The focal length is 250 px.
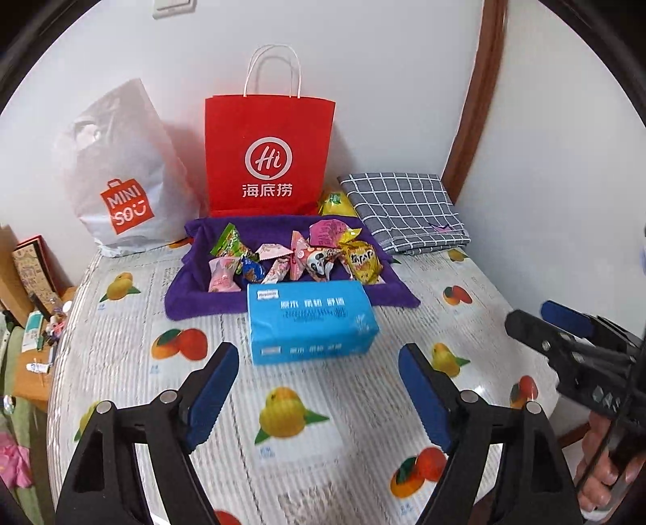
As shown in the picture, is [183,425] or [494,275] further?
[494,275]

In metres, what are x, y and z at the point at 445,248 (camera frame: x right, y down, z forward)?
(0.320, -0.082, 0.560)

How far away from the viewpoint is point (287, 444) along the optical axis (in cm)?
22.4

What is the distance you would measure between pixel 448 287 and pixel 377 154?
1.251ft

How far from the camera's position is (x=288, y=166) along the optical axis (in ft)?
1.378

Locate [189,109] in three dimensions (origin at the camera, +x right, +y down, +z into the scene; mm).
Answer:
(-259, -344, 362)

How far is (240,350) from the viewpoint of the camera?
30.3 centimetres

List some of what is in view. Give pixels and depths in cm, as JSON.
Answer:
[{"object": "yellow snack pack", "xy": [337, 204], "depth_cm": 53.3}, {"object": "fruit-print cover", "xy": [282, 423], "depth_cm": 24.1}, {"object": "red paper bag", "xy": [268, 158], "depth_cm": 39.8}, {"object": "folded grey checked cloth", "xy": [403, 210], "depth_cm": 57.1}, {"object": "purple cloth", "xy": [194, 299], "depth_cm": 30.8}, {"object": "white MINISOO plastic bag", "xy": [120, 181], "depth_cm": 28.6}]

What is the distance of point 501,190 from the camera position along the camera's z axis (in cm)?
53.2

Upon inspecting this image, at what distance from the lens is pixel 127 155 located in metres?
0.259

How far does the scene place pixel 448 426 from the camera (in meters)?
0.062

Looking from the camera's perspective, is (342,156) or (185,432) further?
(342,156)

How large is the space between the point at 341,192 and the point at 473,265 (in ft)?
1.245

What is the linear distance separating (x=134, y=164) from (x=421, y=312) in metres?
0.534

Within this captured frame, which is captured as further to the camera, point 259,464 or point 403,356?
point 259,464

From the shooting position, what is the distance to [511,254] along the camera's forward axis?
1.792ft

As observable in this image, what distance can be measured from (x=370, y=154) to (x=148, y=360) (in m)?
0.641

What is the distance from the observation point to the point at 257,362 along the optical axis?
284 millimetres
